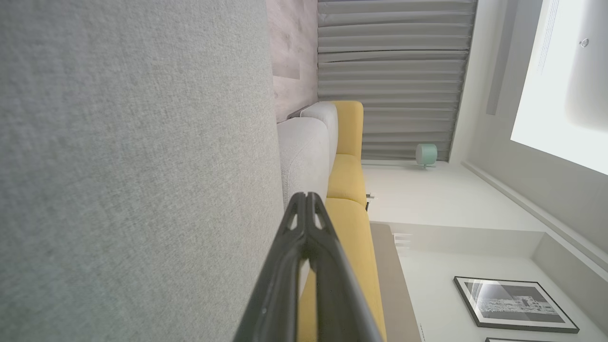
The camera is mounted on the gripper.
**Question:** what is distance of the spot at pixel (446, 224) to the camera
**Answer:** ~1.936 m

**Question:** Camera-to-spot at pixel (486, 196) range?
**Answer:** ~2.414 m

**Question:** is the camera less than 1 m away from the spot at pixel (540, 57)
(yes/no)
**Answer:** no

**Question:** Estimate depth: the spot at pixel (139, 179).
**Answer:** ~0.127 m

